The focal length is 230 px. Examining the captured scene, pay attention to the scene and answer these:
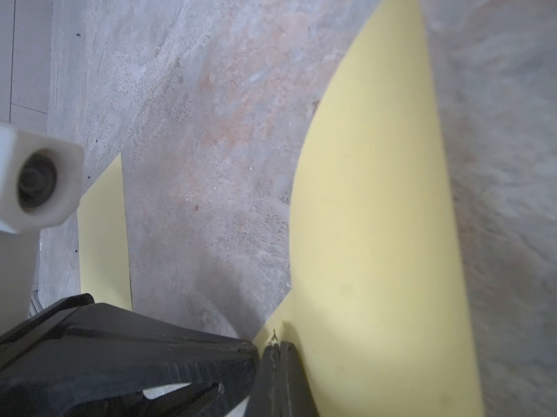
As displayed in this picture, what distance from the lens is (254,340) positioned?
109mm

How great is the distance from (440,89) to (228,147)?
0.095m

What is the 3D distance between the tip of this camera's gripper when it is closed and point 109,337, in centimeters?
7.9

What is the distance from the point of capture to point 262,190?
112mm

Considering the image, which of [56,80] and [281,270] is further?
[56,80]

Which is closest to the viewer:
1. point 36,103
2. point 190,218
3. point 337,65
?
point 337,65

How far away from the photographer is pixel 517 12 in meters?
0.063

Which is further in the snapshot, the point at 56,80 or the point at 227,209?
the point at 56,80

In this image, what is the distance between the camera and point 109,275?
0.225 meters

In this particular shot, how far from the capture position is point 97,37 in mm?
276

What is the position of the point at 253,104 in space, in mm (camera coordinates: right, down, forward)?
(-13, -48, 119)

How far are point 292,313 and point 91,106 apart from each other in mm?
331

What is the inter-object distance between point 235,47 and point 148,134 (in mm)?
103

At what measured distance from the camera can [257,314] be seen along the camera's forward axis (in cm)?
10.9

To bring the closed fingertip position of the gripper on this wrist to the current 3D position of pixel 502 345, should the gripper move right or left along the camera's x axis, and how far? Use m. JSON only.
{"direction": "right", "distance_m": 0.057}

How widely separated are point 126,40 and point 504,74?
0.918 feet

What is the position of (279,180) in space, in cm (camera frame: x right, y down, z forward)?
(0.0, -1.1, 10.6)

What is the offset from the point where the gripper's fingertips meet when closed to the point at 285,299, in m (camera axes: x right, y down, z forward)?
(0.002, -0.018, 0.008)

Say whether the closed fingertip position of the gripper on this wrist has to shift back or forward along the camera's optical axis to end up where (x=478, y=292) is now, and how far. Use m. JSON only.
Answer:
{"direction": "back", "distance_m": 0.030}

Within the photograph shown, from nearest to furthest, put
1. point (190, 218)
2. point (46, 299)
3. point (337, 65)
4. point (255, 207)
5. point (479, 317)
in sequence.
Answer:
point (479, 317) → point (337, 65) → point (255, 207) → point (190, 218) → point (46, 299)

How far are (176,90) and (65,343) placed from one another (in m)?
0.148

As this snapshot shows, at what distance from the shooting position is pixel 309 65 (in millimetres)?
100

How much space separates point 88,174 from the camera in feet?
0.914

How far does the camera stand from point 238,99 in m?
0.126

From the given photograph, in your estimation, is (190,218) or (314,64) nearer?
(314,64)

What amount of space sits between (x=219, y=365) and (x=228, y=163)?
9.1cm

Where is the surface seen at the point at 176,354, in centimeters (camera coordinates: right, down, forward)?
(-4.4, 5.9, 9.8)
